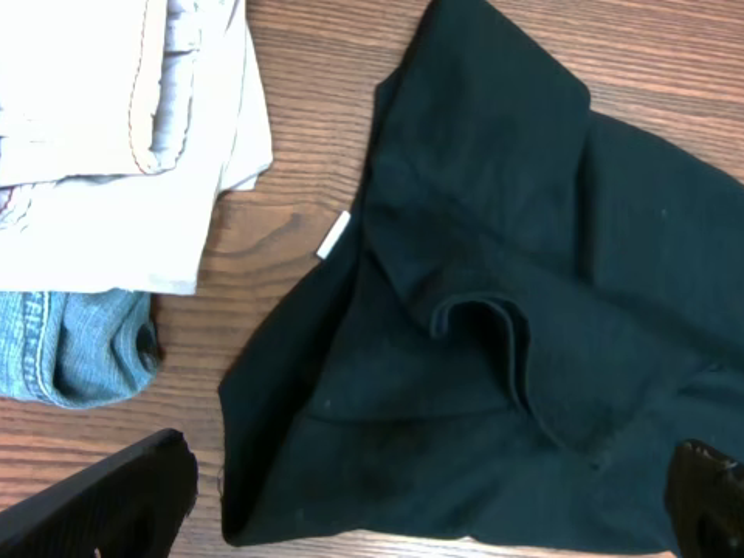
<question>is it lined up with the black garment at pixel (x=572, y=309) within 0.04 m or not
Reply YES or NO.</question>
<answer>NO</answer>
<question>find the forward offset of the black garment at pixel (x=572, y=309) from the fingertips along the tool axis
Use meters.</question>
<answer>0.154</answer>
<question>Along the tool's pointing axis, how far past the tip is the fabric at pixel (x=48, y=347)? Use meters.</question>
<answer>0.100</answer>
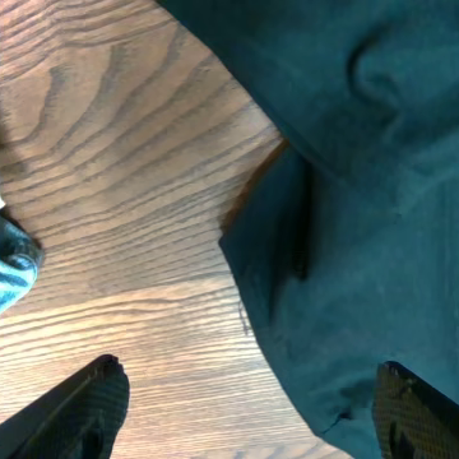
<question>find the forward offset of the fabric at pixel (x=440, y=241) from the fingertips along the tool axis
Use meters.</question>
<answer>0.114</answer>
